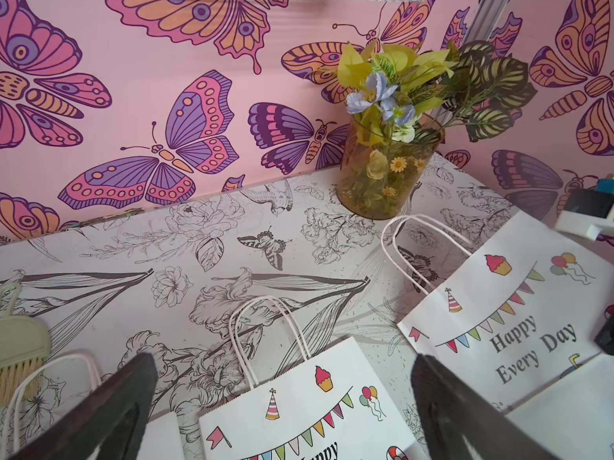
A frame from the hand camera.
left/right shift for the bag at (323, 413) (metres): 0.04 to the right
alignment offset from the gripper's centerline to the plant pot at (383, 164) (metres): 0.16 to the right, then 0.04 down
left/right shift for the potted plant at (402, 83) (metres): 0.17 to the right
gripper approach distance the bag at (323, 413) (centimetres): 11
